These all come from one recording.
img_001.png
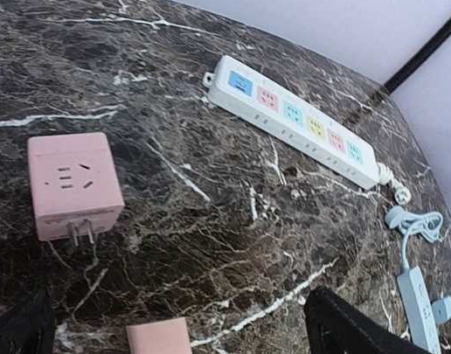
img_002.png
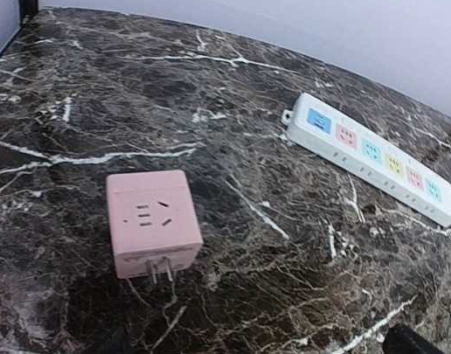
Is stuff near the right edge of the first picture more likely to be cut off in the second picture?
yes
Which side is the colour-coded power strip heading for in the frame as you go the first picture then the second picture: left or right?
right
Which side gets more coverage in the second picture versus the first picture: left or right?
left
